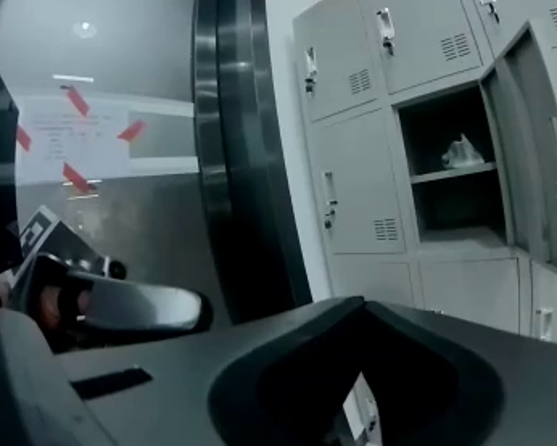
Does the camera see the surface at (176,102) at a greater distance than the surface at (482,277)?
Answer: Yes
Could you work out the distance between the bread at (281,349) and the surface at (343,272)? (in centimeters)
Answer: Not in the image
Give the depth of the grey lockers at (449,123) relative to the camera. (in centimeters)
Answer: 61.2
